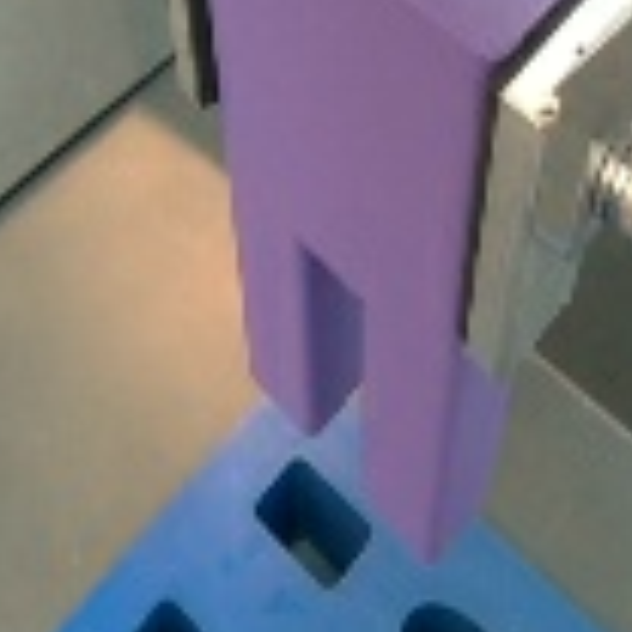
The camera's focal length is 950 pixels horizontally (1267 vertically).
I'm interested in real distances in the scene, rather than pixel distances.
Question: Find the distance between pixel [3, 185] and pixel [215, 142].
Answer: 124 mm.

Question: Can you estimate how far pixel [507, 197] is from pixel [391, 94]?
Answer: 19 mm.

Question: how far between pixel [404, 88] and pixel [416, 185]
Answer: 12 mm.

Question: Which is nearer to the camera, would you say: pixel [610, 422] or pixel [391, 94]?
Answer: Pixel [391, 94].

